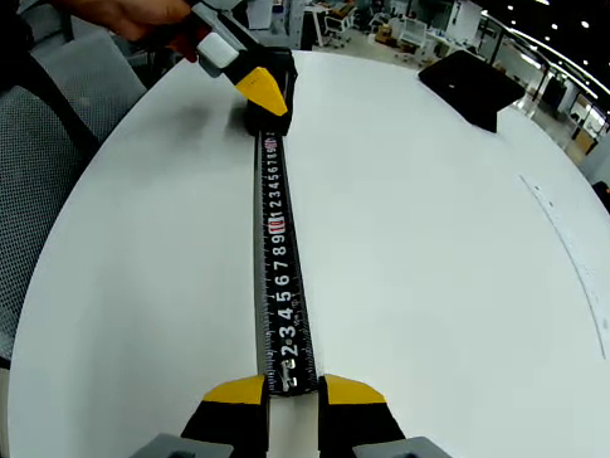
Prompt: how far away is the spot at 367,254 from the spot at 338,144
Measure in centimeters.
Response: Approx. 13.3 cm.

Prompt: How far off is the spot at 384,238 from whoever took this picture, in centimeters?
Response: Approx. 19.3 cm.

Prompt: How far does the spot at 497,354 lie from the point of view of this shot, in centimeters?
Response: Approx. 14.2 cm.

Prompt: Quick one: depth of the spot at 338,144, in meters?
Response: Approx. 0.263 m.

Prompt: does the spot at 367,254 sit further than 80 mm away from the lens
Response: Yes.

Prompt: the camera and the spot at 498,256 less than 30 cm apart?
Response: Yes.

